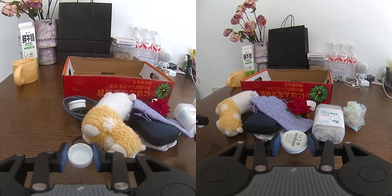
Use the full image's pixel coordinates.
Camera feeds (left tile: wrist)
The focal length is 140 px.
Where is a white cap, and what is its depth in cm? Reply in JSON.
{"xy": [80, 157], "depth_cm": 11.5}
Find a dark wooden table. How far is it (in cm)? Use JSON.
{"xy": [7, 102], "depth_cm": 36.2}
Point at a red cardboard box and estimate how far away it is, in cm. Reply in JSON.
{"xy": [117, 85], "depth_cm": 34.6}
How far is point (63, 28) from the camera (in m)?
0.57
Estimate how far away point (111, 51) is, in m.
0.65
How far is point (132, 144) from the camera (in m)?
0.18
